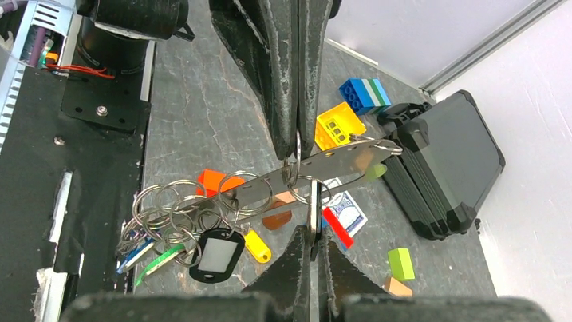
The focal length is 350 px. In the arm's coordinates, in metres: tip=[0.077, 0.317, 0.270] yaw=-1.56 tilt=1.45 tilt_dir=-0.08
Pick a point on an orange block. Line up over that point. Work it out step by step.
Orange block: at (207, 180)
Where the gripper would land: (156, 321)
Offset right in the image ≈ 0.014 m
Offset up in the image ≈ 0.153 m
Image right, in the arm's axes = (cos(yaw), sin(yaw)) = (cos(-1.56), sin(-1.56)) = (0.011, -1.000)
Image up, in the arm's axes = (-sin(yaw), cos(yaw)) = (1.000, 0.011)
Move = offset right × image right + offset up × image up = 0.014 × (0.011, -1.000) + 0.153 × (1.000, 0.011) = (0.153, -0.012) m
Goal = tip + move = (0.077, 0.317) + (0.153, -0.012) = (0.230, 0.305) m
Length of the move = √(0.153² + (-0.012)²) = 0.153 m
Lined up before the move (within 0.02 m)? 0.153 ≥ 0.02, so no
